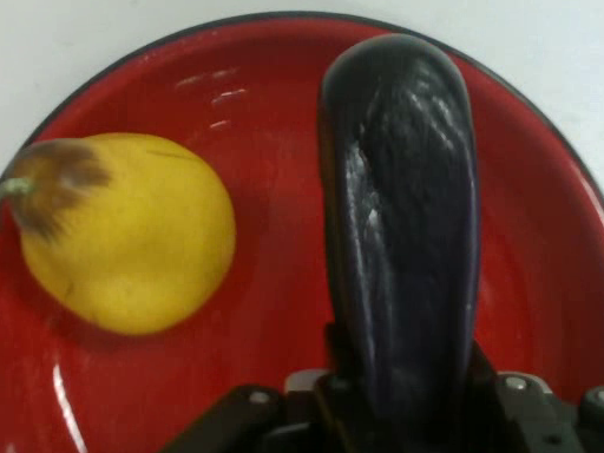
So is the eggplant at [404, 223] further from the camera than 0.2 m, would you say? No.
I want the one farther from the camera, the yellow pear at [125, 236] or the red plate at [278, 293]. The red plate.
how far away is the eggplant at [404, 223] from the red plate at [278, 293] Approx. 0.15 m.
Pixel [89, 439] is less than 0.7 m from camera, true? Yes.
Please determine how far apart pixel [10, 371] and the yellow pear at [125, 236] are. Approx. 0.09 m.
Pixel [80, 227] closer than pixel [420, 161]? No.
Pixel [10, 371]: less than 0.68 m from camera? Yes.
